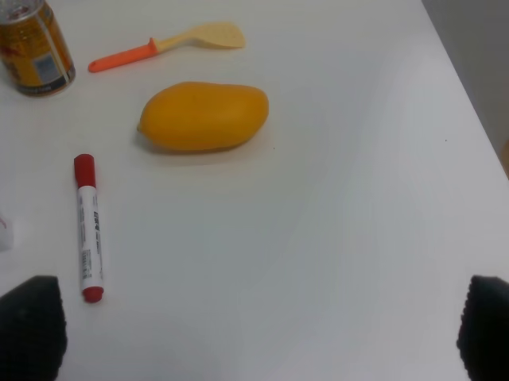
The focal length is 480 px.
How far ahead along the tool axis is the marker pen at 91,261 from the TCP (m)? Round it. approximately 0.26 m
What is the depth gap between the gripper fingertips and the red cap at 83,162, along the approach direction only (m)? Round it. approximately 0.33 m
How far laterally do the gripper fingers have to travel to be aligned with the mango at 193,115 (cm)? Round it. 5 cm left
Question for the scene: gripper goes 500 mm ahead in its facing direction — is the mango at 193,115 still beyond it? no
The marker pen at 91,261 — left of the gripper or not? yes
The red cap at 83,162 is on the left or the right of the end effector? left
